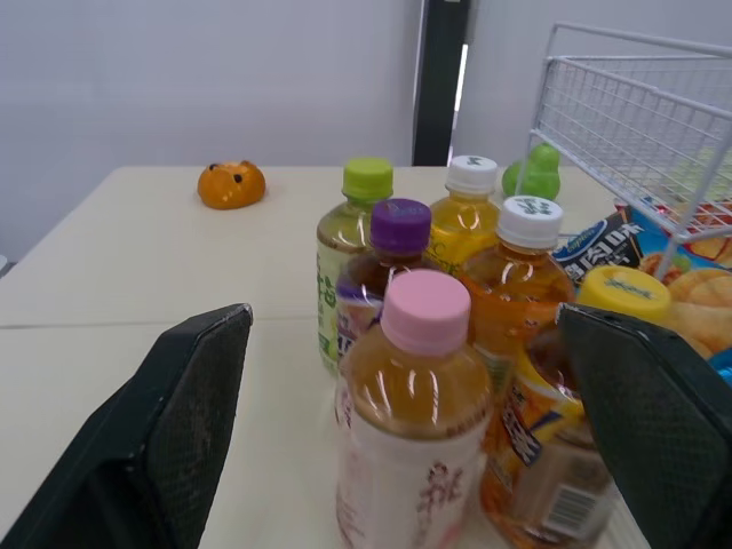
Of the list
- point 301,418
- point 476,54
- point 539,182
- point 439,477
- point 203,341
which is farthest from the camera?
point 476,54

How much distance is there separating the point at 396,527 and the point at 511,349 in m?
0.098

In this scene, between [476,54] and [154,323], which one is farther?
[476,54]

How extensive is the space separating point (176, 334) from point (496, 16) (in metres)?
0.845

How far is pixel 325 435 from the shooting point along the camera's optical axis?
293 millimetres

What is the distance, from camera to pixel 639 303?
16.5 centimetres

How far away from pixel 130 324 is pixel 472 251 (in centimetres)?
29.5

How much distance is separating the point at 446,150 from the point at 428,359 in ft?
2.379

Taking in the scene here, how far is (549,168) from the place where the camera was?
56.7 cm

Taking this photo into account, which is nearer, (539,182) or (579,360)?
(579,360)

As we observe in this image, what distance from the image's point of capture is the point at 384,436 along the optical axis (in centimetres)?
16.7

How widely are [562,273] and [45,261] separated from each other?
0.504m

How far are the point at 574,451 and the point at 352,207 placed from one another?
174mm

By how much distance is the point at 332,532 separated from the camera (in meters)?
0.242

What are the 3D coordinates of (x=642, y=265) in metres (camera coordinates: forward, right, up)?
(0.297, 0.184, 0.006)

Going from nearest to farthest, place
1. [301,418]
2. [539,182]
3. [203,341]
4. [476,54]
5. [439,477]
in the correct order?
[203,341] < [439,477] < [301,418] < [539,182] < [476,54]

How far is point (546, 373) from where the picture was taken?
183mm

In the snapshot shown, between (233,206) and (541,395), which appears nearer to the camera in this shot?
(541,395)

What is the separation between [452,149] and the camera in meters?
0.853

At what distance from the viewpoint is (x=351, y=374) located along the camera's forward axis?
0.177m

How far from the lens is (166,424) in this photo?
0.061 m

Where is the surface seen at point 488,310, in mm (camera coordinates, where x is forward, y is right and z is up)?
(224, 61, -18)

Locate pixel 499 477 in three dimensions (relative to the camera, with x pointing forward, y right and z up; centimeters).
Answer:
(22.6, 6.7, -10.2)
